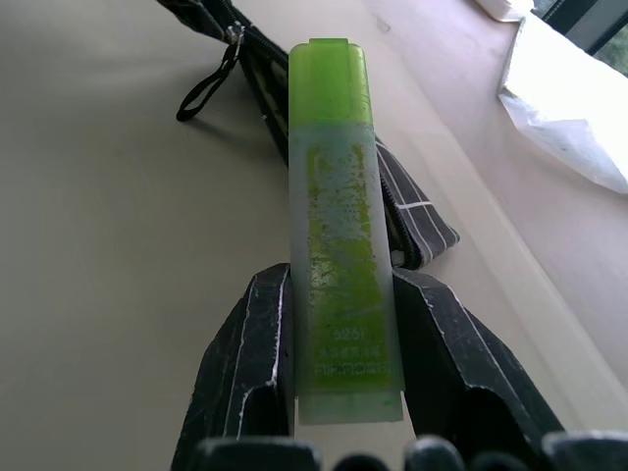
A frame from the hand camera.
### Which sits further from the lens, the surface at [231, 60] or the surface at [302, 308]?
That's the surface at [231, 60].

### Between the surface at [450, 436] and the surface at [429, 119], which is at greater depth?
The surface at [429, 119] is the farther one.

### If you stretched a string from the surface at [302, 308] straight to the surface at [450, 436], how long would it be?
3.8 cm or so.

